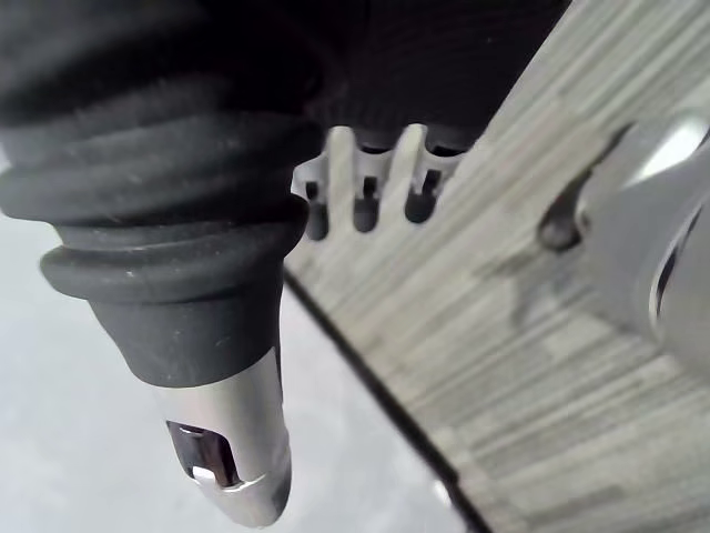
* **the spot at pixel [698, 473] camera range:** 47.7 cm
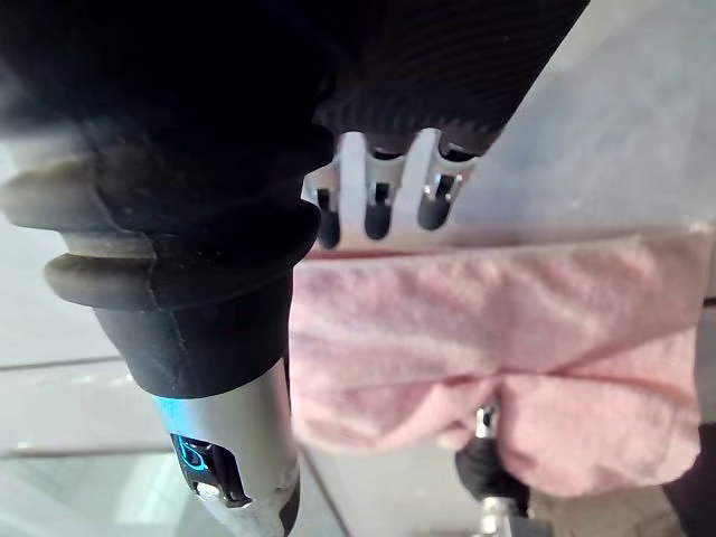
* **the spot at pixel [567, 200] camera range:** 27.0 cm
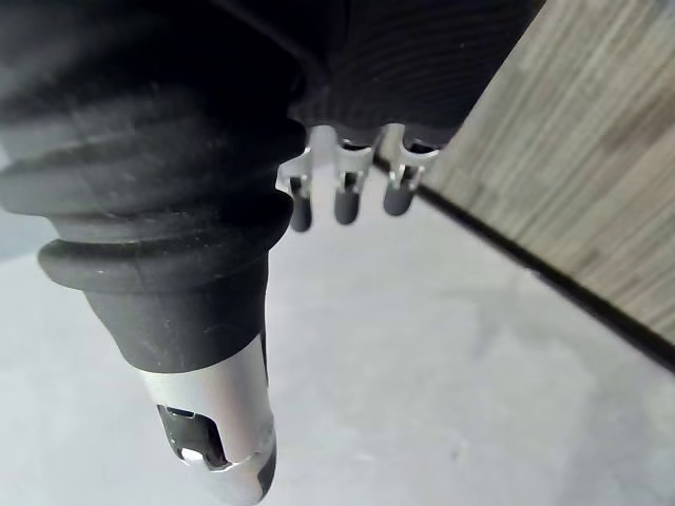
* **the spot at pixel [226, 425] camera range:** 7.8 cm
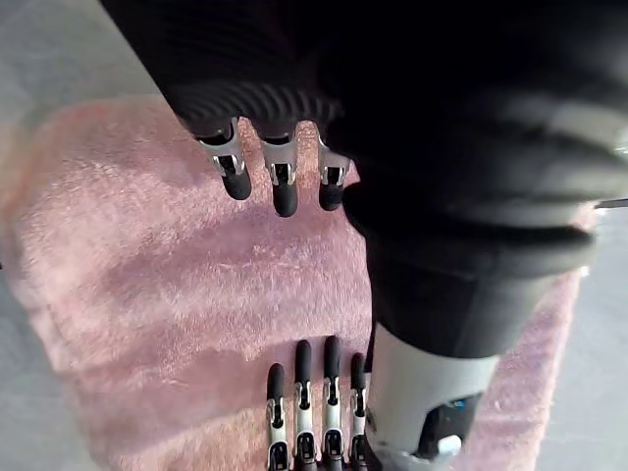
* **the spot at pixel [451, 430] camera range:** 7.7 cm
